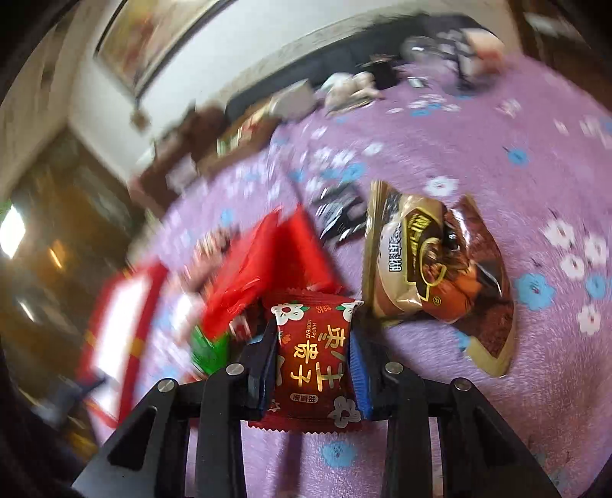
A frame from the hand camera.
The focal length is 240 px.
> Estimate the real-world distance between the spot at pixel x=152, y=134 and the spot at pixel x=195, y=177.
230.8 cm
> Estimate the real-world distance between the spot at pixel x=138, y=248 and the spot at pixel x=274, y=152.
248.1 cm
> Estimate the real-world distance between the spot at pixel x=394, y=368 and the spot at pixel x=453, y=349.
5.2 cm
> Tell me how far into the scene the spot at pixel x=333, y=360 sits, measured from the camera.
9.6 cm
> Between the spot at pixel x=394, y=368 and the spot at pixel x=195, y=177, which is at greater depth?
the spot at pixel x=195, y=177
> How far does the camera sit from the spot at pixel x=453, y=349?
10.2 cm
> Give me the depth of the spot at pixel x=152, y=134.
178.9 cm
> How far does the spot at pixel x=274, y=152 lie from the point of view of this shot?
34.0 cm
